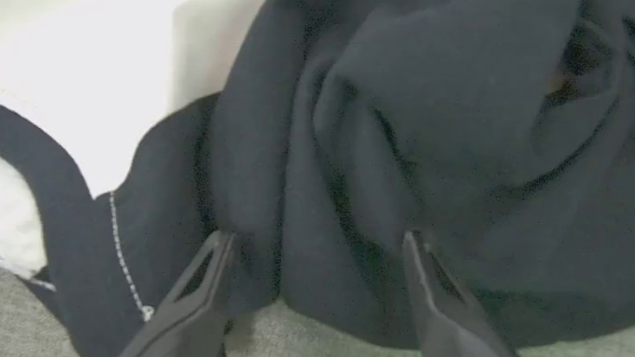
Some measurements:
In this picture, how far from the camera is point (472, 208), in meters? Use a full sentence.
=> The camera depth at point (472, 208) is 0.107 m.
Give the depth of point (361, 193) relative to the camera. Measure in meters. Use a full sentence.
=> Point (361, 193) has a depth from the camera of 0.106 m.
Give me the depth of point (145, 137). Measure in meters. Use a full sentence.
=> The camera depth at point (145, 137) is 0.115 m.
If I'm looking through this camera, how far away is point (356, 338), in meters? Use a full sentence.
=> Point (356, 338) appears at a camera distance of 0.115 m.
depth of point (77, 52)
Measure in meters. Use a full sentence.
=> Point (77, 52) lies at roughly 0.130 m from the camera.
Distance from camera to point (48, 36): does it exceed 0.3 m? (yes/no)
=> No
What's the 3D distance point (349, 354) to point (48, 36), in meters? Use a full sentence.
=> Going straight from point (349, 354) to point (48, 36) covers 0.131 m.
Depth to point (349, 354), please. Measure in meters. Use a full sentence.
=> The camera depth at point (349, 354) is 0.114 m.
